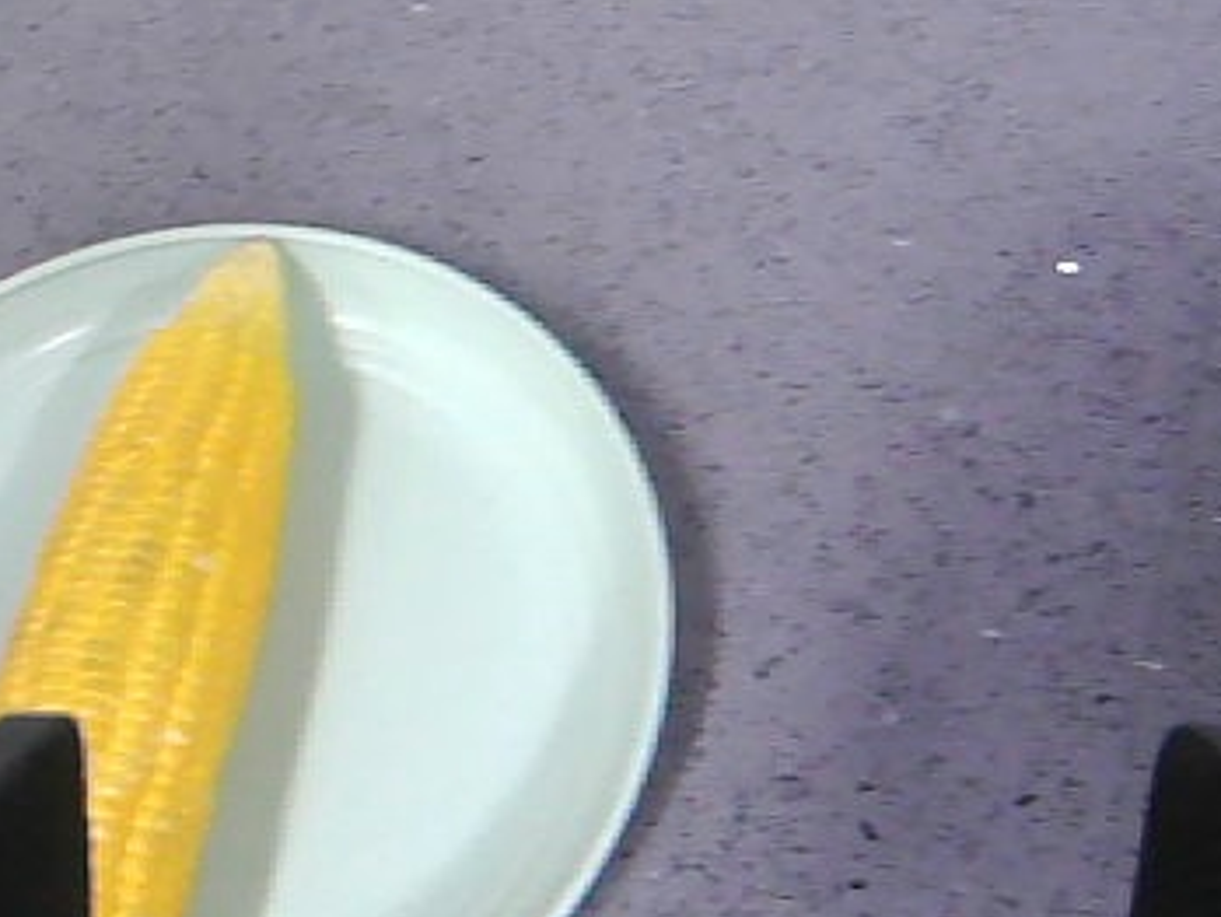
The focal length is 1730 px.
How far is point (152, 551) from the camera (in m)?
0.335
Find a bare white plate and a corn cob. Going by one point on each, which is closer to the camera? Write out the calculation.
Bare white plate: pixel (439, 764), depth ≈ 35.8 cm
Corn cob: pixel (134, 642), depth ≈ 32.5 cm
Comparison: 32.5 < 35.8
Closer: corn cob
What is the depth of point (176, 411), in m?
0.355
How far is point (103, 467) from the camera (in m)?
0.348
